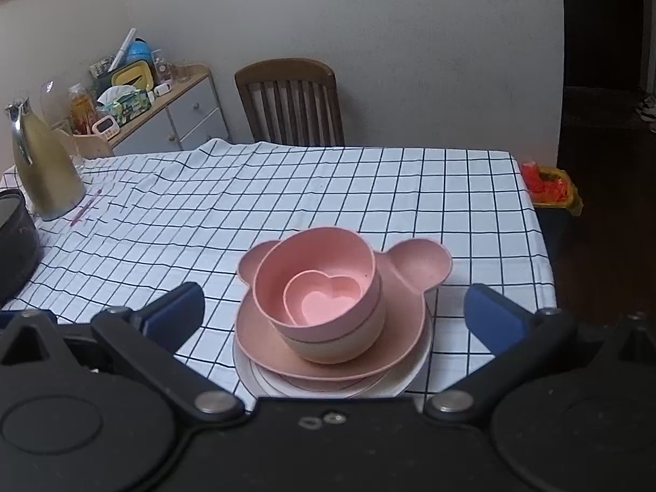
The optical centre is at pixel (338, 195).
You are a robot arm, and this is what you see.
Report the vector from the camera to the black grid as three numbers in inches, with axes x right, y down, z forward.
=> [-11.7, 2.0, 26.5]
